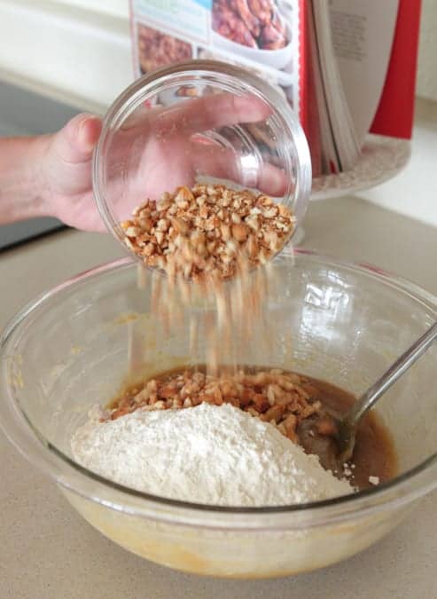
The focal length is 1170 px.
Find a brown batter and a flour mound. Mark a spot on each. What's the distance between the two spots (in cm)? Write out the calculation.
Brown batter: at (278, 411), depth: about 65.0 cm
Flour mound: at (204, 456), depth: about 57.4 cm
Gap in the image plane: about 4.3 cm
Depth gap = 65.0 - 57.4 = 7.6 cm
Distance = sqrt(gap in the image plane^2 + depth gap^2) = sqrt(4.3^2 + 7.6^2) = 8.7 cm
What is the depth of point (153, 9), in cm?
83.6
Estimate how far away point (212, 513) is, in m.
0.503
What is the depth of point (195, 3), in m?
0.794
